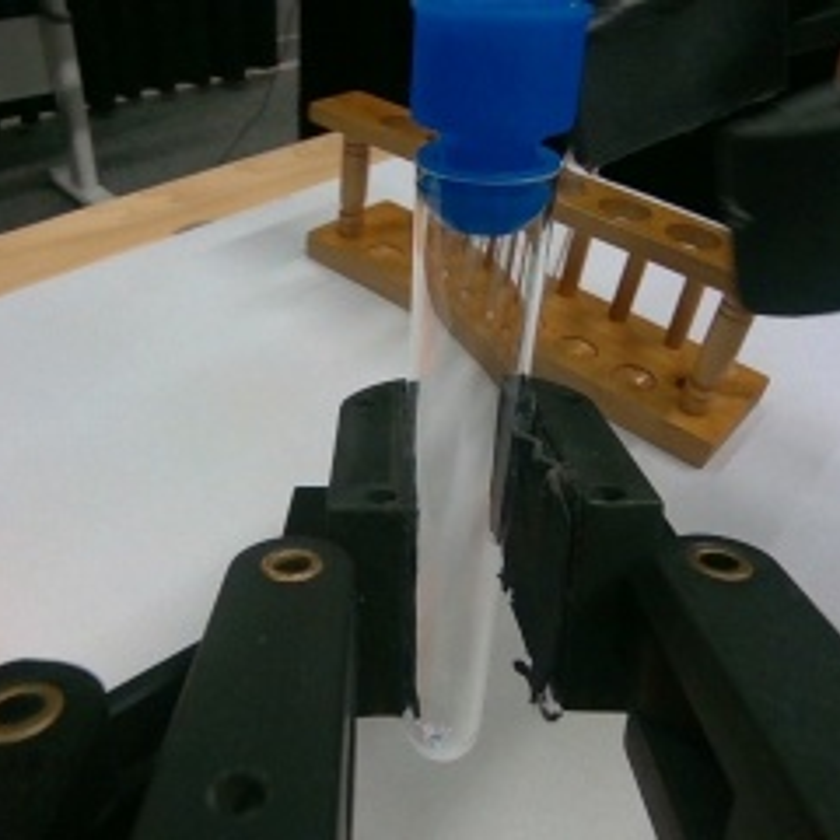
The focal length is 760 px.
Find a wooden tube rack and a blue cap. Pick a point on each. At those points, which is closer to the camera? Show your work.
Wooden tube rack: pixel (670, 383), depth ≈ 34.2 cm
Blue cap: pixel (498, 47), depth ≈ 5.4 cm
Depths: 5.4 < 34.2
Closer to the camera: blue cap
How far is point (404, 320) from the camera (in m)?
0.390
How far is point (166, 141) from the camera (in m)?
2.088
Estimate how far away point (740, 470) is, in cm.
32.5
